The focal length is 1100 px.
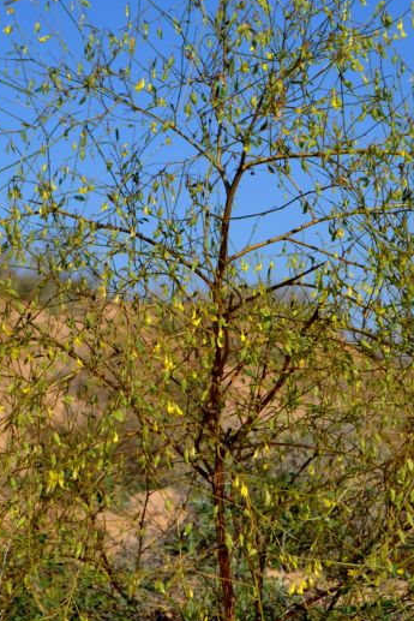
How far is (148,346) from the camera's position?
4.13 m

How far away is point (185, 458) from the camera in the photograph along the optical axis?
413cm

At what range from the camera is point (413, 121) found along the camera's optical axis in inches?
161

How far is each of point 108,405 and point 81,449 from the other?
268 mm

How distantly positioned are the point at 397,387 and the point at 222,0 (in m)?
1.63

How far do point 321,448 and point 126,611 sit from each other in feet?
5.21

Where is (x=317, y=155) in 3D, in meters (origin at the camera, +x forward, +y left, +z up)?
(4.12, -0.41, 0.57)

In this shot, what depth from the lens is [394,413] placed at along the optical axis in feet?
14.7

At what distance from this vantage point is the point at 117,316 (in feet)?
14.0

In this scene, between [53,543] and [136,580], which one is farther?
[53,543]

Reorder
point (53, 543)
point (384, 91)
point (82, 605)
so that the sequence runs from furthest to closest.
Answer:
point (82, 605), point (53, 543), point (384, 91)

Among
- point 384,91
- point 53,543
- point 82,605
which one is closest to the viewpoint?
point 384,91

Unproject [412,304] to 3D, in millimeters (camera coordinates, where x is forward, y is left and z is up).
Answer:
(4049, -755, 22)

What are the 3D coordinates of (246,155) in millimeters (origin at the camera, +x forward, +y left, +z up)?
(4206, -151, 586)

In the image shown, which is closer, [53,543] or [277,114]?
[277,114]

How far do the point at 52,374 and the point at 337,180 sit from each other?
4.94 feet

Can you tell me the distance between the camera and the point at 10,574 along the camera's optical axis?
16.3ft

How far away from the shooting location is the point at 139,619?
18.2 ft

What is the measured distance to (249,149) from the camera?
4081 millimetres

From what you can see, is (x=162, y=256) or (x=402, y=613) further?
(x=402, y=613)

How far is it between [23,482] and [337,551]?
5.83ft

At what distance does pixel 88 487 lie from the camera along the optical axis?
4.46 metres

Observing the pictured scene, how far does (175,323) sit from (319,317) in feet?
1.89
